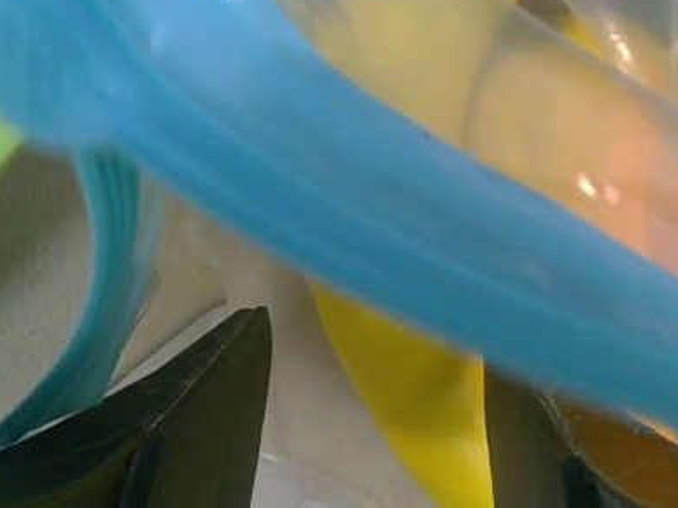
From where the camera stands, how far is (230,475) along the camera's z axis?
119 millimetres

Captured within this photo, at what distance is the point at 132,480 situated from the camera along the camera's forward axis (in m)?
0.080

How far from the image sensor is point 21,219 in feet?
0.539

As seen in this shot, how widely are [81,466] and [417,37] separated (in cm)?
10.5

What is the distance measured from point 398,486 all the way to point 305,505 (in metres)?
0.025

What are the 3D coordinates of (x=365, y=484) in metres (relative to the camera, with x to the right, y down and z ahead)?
(0.007, 0.060, 0.201)

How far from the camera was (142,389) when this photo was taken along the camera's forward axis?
0.105 metres

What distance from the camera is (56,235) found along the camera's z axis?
0.167 metres

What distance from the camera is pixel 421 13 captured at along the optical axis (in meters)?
0.149

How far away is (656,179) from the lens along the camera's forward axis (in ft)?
0.506

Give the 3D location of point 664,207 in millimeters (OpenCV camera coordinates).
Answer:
(70, -10, 155)

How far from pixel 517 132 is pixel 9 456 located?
108mm

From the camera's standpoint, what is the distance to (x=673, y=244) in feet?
0.513

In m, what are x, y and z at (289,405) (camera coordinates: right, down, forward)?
(-0.011, 0.037, 0.190)

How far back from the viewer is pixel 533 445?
8.9cm

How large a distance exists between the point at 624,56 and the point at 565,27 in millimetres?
14
